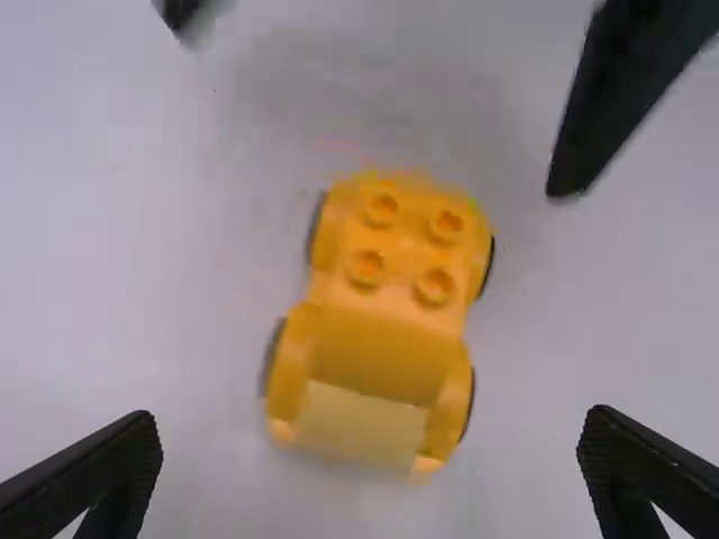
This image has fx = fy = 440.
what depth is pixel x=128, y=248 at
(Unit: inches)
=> Maybe 6.4 in.
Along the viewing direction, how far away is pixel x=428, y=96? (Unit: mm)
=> 206 mm, roughly.
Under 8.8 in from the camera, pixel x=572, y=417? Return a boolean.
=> True
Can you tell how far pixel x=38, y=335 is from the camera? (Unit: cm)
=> Roughly 14.8 cm from the viewpoint.
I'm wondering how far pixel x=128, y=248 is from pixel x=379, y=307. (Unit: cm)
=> Around 11.2 cm, point to point.
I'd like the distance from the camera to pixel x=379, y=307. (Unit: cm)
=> About 10.2 cm.
